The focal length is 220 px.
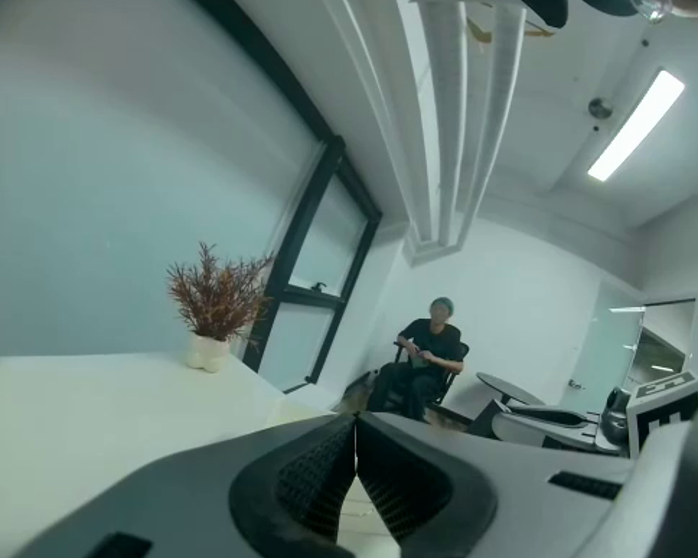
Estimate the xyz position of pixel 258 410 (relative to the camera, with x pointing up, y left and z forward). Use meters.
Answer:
(-0.255, 0.180, 0.367)

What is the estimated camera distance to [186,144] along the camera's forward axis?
1.919 feet

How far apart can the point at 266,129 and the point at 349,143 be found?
0.478 m

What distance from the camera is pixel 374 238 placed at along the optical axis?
193.2 centimetres

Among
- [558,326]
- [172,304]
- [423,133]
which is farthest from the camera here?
[558,326]

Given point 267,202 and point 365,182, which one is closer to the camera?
point 267,202

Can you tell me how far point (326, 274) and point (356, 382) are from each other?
4.915 feet

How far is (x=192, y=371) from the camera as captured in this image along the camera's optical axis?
1.264 ft

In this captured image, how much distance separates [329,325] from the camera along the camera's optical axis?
1.904 metres

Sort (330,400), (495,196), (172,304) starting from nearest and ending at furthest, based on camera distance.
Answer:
(172,304) → (330,400) → (495,196)

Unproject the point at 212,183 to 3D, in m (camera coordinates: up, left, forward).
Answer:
(0.363, 0.504, 0.720)

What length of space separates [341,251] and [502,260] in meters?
2.031

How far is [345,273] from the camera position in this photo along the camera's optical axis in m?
1.868

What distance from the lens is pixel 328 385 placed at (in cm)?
183.4

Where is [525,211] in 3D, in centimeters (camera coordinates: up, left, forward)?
(93.2, -225.4, 231.9)

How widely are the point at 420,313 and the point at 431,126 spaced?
79.64 inches

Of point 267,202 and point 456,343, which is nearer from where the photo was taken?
point 267,202

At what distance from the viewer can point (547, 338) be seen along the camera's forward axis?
1970 mm

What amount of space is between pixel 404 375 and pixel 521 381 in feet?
5.236

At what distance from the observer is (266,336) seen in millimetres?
1079

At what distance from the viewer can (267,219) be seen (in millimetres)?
1012

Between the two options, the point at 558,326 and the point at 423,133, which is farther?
the point at 558,326

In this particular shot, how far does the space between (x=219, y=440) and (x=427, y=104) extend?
1.483 m
